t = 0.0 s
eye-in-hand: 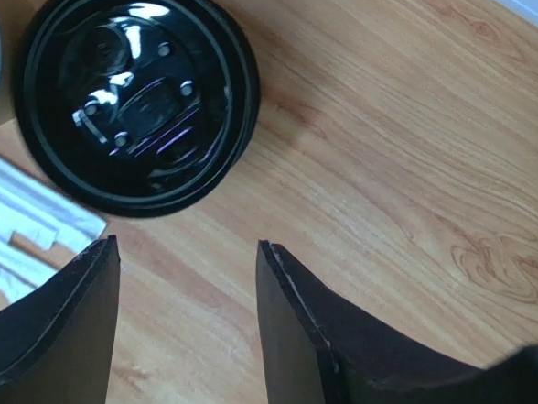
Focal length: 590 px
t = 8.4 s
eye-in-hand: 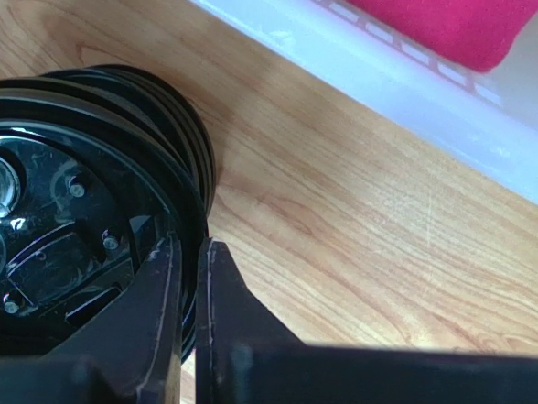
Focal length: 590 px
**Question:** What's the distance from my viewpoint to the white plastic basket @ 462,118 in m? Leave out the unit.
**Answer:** 0.142

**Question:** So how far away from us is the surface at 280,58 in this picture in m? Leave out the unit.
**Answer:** 0.244

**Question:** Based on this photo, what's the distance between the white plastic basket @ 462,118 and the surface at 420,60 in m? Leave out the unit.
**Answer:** 0.018

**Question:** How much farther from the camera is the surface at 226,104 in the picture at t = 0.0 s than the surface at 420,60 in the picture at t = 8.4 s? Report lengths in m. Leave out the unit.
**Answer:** 0.066

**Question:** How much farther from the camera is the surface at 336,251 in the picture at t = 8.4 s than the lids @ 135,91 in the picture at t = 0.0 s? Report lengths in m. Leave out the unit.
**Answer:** 0.037

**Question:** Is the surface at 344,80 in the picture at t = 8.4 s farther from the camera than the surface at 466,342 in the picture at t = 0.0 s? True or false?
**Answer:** False

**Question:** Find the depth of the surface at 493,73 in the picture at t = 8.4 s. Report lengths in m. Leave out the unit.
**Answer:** 0.175

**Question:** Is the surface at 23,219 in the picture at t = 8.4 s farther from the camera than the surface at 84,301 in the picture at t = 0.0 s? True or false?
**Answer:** True

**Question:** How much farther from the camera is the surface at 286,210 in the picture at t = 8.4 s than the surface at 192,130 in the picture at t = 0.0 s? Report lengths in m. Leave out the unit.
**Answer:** 0.039

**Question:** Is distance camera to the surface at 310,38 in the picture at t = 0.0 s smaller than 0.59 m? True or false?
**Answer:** True

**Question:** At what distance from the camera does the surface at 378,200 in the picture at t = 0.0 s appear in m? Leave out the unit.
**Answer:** 0.289

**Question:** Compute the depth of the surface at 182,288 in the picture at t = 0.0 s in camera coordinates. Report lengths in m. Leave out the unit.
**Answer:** 0.301

